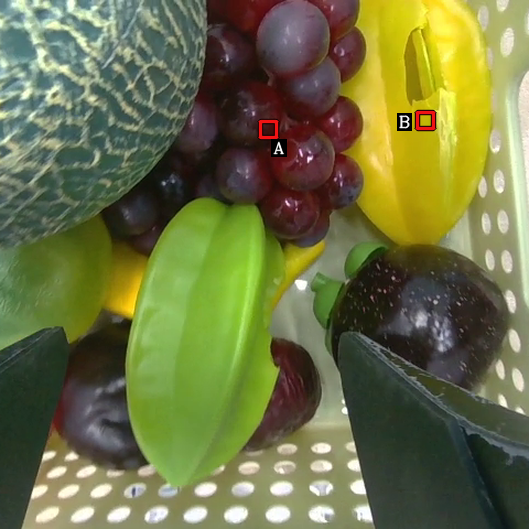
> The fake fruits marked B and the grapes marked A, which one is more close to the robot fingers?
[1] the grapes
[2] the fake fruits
1
